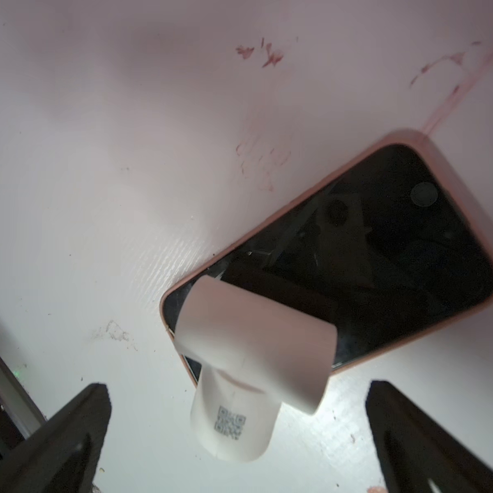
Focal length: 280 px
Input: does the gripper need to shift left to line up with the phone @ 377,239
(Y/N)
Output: N
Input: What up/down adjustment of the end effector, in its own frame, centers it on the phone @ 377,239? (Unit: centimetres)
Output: 3.5 centimetres up
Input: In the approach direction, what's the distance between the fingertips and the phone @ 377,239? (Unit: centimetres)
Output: 4.6 centimetres
